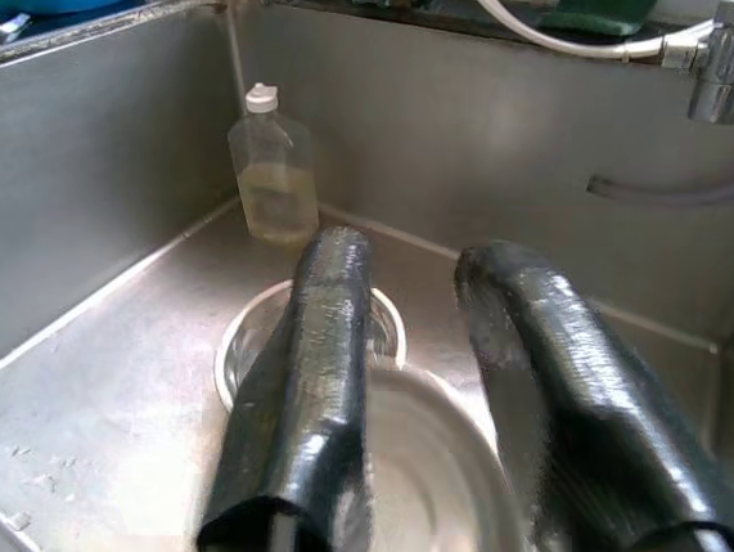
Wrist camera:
**Question:** farther from camera: the surface at (31,137) or the surface at (720,75)? Tell me briefly.
**Answer:** The surface at (31,137) lies farther out.

**Question:** depth from camera for the surface at (19,462)
Tell me briefly.
**Answer:** The camera is 38.7 cm from the surface at (19,462).

**Question:** I'd like the distance from the camera to the surface at (724,355). Tell me briefly.
**Answer:** Estimated at 40.6 cm.

**Question:** Could you check if the surface at (55,21) is closer to the camera than 60 cm? Answer yes or no.
**Answer:** Yes.

**Question:** dist the surface at (720,75) to the surface at (131,359)? Tell me briefly.
**Answer:** About 46.3 cm apart.

**Question:** What distance is the surface at (172,496) from the camera at? Tell me briefly.
**Answer:** I'd estimate 36.8 cm.

